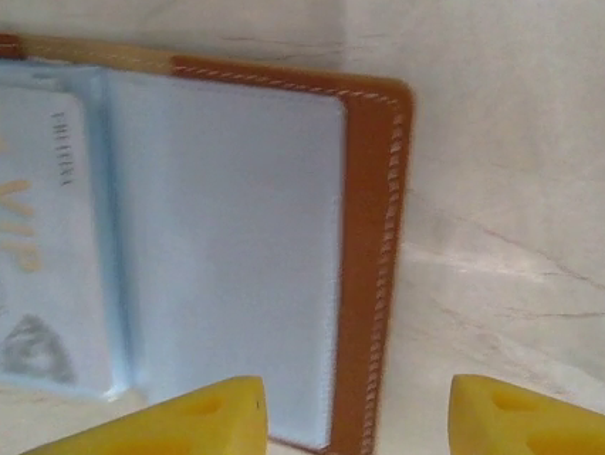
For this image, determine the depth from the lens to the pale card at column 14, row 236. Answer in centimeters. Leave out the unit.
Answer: 15.5
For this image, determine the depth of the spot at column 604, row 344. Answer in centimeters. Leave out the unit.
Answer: 14.2
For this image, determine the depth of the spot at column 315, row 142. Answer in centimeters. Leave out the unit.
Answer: 12.7
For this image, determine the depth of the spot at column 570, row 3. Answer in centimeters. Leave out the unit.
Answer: 11.2
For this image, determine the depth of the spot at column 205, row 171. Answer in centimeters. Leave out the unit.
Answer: 13.5
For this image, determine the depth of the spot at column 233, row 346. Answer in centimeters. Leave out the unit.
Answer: 15.3
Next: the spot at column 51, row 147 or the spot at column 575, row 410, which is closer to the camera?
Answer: spot at column 575, row 410
